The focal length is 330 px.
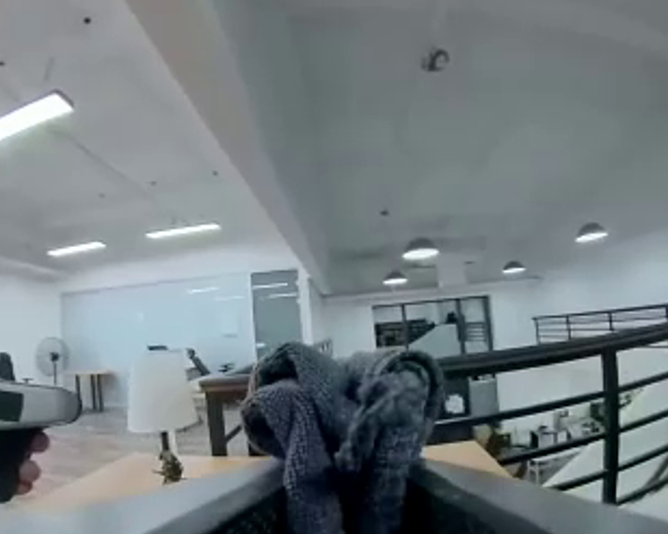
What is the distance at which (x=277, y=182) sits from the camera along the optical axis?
215.8 cm

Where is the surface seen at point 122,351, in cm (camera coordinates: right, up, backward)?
(-383.0, -144.9, -525.4)

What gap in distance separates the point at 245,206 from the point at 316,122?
2.626m

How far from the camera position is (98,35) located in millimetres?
2121

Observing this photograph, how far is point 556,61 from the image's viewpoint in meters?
2.502

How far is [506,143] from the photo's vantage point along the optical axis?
380.7 cm

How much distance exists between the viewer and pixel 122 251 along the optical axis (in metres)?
5.675

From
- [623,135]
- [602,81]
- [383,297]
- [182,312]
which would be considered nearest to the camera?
[602,81]

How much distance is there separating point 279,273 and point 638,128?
5765 millimetres

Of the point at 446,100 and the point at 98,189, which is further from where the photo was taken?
the point at 98,189

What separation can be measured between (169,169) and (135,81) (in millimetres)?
1743

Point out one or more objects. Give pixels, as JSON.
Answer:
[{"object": "cloth", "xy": [344, 446]}]

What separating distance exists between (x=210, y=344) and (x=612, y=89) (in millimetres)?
6636

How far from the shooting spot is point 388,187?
493.7 cm

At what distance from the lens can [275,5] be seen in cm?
209.5

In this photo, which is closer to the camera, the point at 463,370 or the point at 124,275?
the point at 463,370

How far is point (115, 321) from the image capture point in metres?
5.385

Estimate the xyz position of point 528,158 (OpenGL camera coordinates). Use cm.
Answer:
(270.0, 156.6, -408.7)
